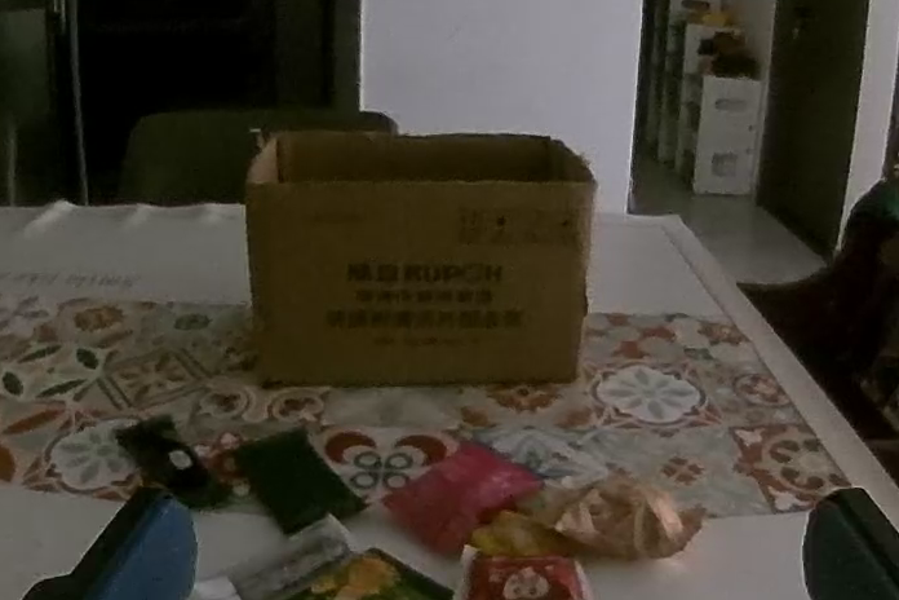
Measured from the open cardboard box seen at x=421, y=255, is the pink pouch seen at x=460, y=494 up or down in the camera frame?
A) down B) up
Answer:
A
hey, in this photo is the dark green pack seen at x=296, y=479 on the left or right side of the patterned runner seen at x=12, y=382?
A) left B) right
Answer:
B
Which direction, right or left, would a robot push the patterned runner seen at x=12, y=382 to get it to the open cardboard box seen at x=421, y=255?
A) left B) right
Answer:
B
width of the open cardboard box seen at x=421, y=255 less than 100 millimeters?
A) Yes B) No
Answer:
B
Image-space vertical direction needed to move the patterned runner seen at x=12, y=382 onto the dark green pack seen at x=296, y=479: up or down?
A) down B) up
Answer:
A
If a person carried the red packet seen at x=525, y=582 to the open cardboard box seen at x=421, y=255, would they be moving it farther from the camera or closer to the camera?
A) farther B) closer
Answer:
A
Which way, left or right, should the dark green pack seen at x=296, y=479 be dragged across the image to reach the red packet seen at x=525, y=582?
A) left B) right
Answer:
B
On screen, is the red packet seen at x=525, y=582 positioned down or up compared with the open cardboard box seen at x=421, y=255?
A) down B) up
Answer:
A
